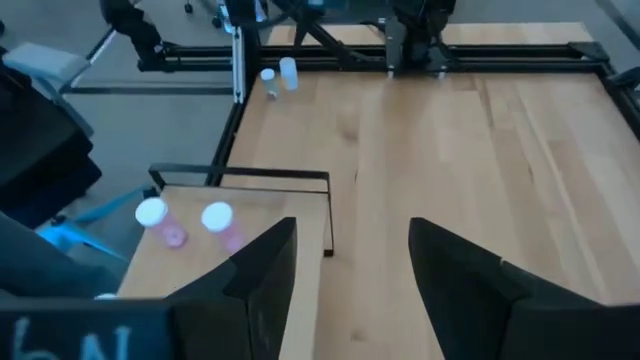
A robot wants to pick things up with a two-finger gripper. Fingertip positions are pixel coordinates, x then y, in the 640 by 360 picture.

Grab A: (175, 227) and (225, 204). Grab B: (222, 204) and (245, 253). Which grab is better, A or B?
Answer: B

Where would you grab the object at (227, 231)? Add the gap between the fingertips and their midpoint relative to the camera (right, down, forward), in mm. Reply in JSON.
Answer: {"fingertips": [[204, 245], [248, 217]], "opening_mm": 48, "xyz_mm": [-88, 53, 309]}

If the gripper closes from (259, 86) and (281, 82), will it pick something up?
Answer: Yes

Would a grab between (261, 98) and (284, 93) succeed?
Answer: No

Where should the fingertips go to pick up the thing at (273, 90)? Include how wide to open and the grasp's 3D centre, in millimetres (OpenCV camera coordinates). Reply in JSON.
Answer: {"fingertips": [[259, 87], [280, 82]], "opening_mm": 46, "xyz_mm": [-101, -190, 668]}

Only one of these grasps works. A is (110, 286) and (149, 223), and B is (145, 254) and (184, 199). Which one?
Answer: B

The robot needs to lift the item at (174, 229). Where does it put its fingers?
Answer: [[142, 242], [184, 208]]

